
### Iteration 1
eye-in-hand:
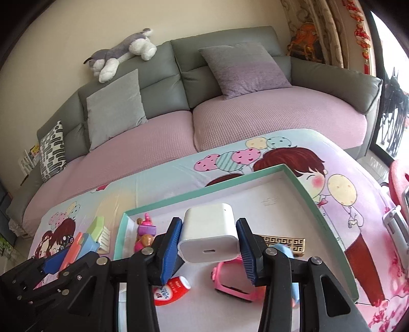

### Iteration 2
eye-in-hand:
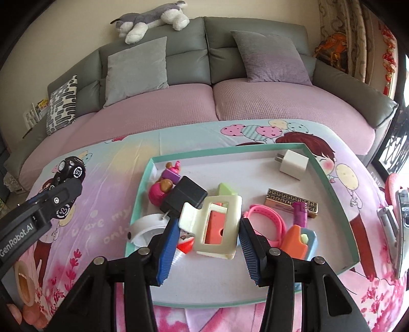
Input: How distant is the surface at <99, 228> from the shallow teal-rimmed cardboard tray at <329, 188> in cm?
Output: 38.7
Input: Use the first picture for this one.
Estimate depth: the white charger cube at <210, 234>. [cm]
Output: 9.8
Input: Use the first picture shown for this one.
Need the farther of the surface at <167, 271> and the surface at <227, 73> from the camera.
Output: surface at <227, 73>
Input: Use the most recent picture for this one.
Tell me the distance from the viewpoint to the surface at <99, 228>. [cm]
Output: 21.9
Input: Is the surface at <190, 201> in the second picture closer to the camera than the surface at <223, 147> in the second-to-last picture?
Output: yes
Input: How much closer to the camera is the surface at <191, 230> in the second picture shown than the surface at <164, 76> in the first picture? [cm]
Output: 67.4
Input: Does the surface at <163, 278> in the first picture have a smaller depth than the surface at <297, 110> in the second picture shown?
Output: yes
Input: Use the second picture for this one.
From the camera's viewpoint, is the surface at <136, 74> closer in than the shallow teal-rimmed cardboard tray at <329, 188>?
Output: no
